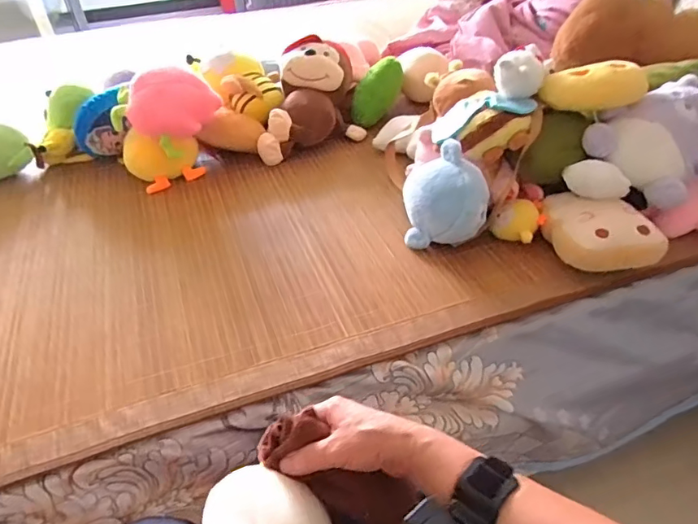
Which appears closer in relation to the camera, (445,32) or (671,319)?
(671,319)

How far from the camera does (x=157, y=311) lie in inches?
29.63

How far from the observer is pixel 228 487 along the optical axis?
0.43m

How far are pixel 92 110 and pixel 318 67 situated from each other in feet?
1.63

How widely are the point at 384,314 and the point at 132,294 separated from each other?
395 millimetres

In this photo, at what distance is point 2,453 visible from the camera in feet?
1.91

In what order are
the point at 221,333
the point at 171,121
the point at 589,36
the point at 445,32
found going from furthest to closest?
the point at 445,32
the point at 589,36
the point at 171,121
the point at 221,333

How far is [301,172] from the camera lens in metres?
1.07

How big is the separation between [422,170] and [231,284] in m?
0.38

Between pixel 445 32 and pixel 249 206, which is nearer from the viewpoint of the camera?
pixel 249 206

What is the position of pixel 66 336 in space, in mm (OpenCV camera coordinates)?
(-408, 107, 717)

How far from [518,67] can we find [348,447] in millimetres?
668

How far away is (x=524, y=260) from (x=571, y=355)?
169 mm

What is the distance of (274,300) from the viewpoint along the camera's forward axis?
30.18 inches

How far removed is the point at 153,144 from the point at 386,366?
2.308ft

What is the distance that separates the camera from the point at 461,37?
4.406ft

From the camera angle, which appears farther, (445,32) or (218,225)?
(445,32)

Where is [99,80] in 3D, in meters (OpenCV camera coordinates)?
(-0.590, -0.429, 1.175)

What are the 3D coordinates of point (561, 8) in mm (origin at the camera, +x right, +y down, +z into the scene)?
(565, -674, 1333)

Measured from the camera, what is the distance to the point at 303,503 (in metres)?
0.42

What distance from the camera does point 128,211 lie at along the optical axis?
3.164 feet

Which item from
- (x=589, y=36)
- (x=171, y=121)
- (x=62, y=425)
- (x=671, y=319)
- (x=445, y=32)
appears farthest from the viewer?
(x=445, y=32)

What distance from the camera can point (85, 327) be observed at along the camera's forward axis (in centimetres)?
72.8
